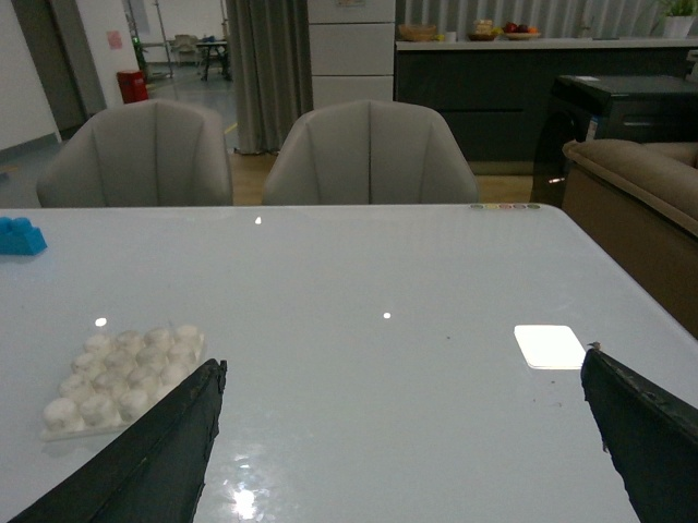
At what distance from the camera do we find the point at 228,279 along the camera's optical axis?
64.5 cm

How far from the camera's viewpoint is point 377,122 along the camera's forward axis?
96.8 cm

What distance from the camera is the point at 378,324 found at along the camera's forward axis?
1.801 feet

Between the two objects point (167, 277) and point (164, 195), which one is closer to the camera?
point (167, 277)

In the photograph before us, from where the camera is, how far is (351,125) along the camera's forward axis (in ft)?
3.169

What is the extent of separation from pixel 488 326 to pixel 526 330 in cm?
4.6

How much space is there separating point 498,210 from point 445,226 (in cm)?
13.6

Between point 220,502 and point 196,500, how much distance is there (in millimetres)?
299

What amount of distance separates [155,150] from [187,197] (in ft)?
0.448

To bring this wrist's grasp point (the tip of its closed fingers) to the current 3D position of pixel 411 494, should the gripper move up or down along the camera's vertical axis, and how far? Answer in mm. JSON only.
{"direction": "down", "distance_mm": 162}

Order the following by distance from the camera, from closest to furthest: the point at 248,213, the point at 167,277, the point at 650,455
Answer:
the point at 650,455 → the point at 167,277 → the point at 248,213

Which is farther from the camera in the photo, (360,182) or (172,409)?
(360,182)

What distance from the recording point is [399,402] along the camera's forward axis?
0.434 metres

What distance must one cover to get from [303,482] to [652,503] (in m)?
0.323

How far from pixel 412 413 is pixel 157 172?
0.848 m

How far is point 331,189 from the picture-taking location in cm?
98.2

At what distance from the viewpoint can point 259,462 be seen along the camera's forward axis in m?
0.374

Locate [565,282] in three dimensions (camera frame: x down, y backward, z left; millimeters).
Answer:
(23, -633, -316)

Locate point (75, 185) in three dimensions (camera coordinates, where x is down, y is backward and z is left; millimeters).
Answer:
(-183, -969, 616)

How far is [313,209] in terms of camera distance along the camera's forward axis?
0.880m

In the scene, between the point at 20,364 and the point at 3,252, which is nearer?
the point at 20,364

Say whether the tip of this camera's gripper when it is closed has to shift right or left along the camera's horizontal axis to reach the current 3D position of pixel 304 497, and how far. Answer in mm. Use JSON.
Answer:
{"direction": "left", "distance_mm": 44}

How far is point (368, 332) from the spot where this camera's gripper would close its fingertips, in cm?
43.7

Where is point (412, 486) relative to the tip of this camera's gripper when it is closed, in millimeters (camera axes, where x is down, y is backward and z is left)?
(159, -256, -44)

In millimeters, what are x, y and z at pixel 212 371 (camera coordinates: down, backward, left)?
(23, -94, 30)

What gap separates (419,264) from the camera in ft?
2.247

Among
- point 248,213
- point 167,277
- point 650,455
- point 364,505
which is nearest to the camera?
point 650,455
